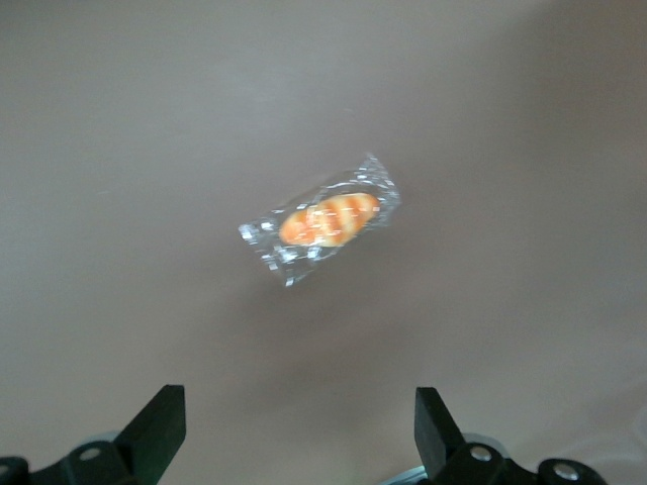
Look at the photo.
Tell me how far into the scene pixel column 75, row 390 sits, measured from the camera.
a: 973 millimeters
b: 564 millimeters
b
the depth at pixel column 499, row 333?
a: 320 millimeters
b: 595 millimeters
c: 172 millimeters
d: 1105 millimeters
b
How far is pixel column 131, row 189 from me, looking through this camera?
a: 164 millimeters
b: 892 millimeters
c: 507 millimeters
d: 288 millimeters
c
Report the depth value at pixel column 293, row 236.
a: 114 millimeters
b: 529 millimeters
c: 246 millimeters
b
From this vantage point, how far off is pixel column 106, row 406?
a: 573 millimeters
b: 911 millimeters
a
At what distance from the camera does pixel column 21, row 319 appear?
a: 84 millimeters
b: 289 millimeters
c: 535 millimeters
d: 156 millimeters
c
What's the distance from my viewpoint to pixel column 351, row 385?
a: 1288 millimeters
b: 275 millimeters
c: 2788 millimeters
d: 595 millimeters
d
